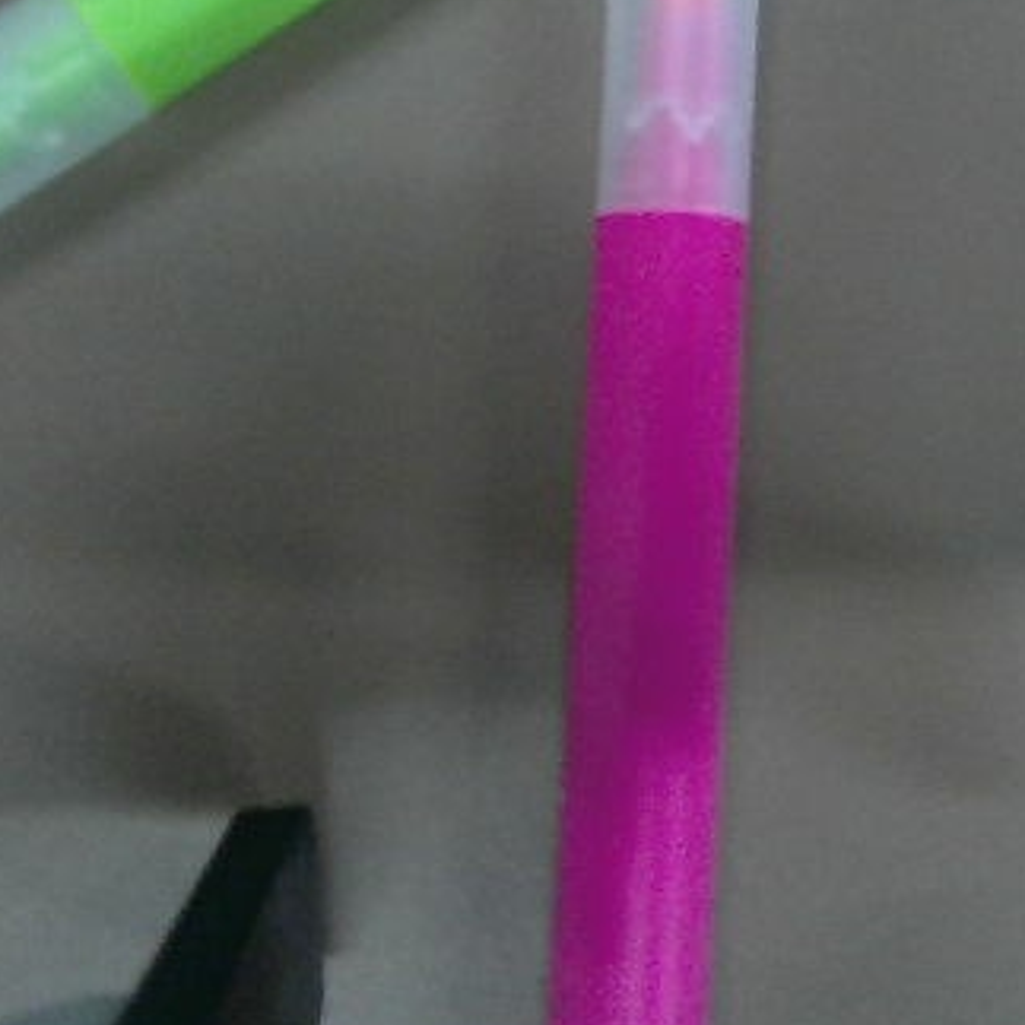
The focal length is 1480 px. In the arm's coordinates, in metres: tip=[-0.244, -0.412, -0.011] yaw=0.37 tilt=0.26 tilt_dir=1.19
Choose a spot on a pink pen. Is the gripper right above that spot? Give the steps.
Pink pen: pixel (655, 595)
Where the gripper would land: (752, 836)
Gap right in the image ≈ -0.013 m
Gap up in the image ≈ 0.029 m
Image right, in the arm's axes = (cos(yaw), sin(yaw)) = (cos(0.37), sin(0.37)) = (0.932, 0.362)
Image up, in the arm's axes = (-sin(yaw), cos(yaw)) = (-0.362, 0.932)
Move = gap right × image right + gap up × image up = -0.013 × (0.932, 0.362) + 0.029 × (-0.362, 0.932) = (-0.023, 0.022) m
Goal = tip + move = (-0.244, -0.412) + (-0.023, 0.022) = (-0.267, -0.390) m
Distance to move = √((-0.023)² + 0.022²) = 0.032 m
Lined up (within 0.02 m)? 0.032 ≥ 0.02, so no
